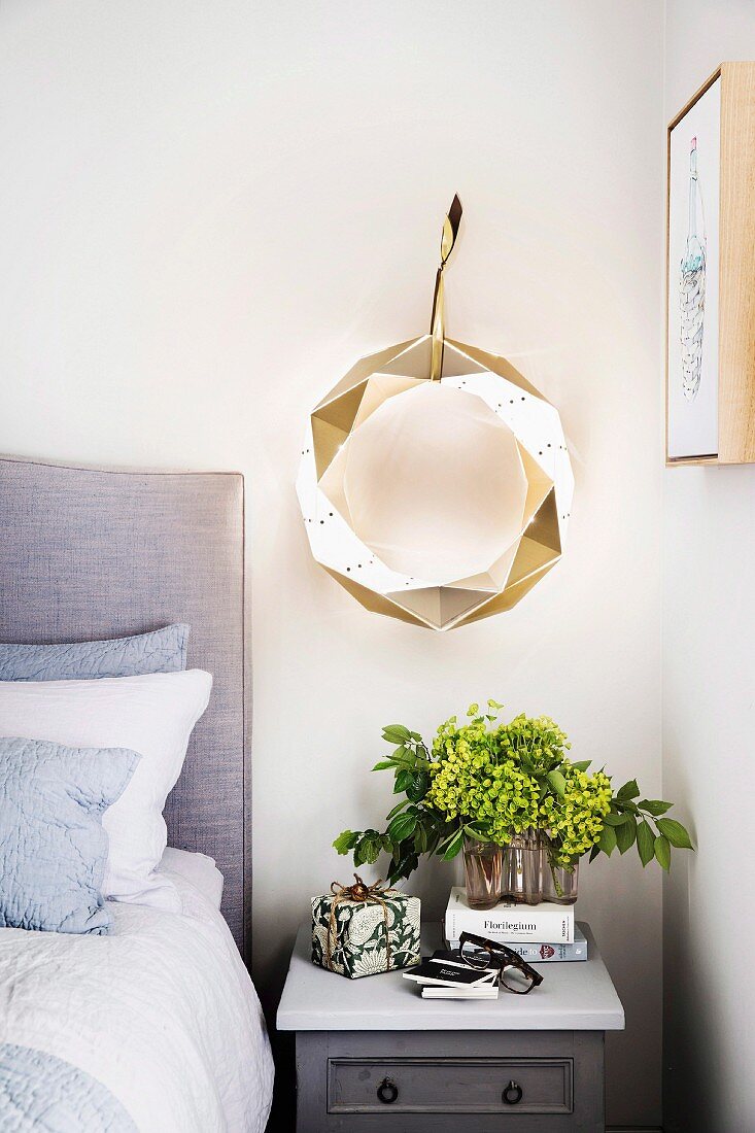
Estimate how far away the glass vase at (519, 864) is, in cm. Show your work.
Edges: (530, 831), (527, 905)
Real size ≈ 14.6 cm
Size in the image = √((530 - 527)² + (905 - 831)²) = 74 px
Focal length ≈ 990 px
Depth = focal length · real size / size in the image = 990 · 14.6 / 74 = 195.3 cm
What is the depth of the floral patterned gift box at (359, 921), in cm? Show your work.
Edges: (311, 927), (421, 927)
Real size ≈ 20.5 cm
Size in the image = 421 - 311 = 110 px
Depth = focal length · real size / size in the image = 990 · 20.5 / 110 = 184.5 cm
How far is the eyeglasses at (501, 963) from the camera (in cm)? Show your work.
Edges: (460, 935), (539, 986)
Real size ≈ 17.2 cm
Size in the image = √((539 - 460)² + (986 - 935)²) = 94 px
Depth = focal length · real size / size in the image = 990 · 17.2 / 94 = 181.1 cm
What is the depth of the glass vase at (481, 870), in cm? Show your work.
Edges: (482, 843), (479, 910)
Real size ≈ 13.0 cm
Size in the image = √((482 - 479)² + (910 - 843)²) = 67 px
Depth = focal length · real size / size in the image = 990 · 13.0 / 67 = 192.1 cm
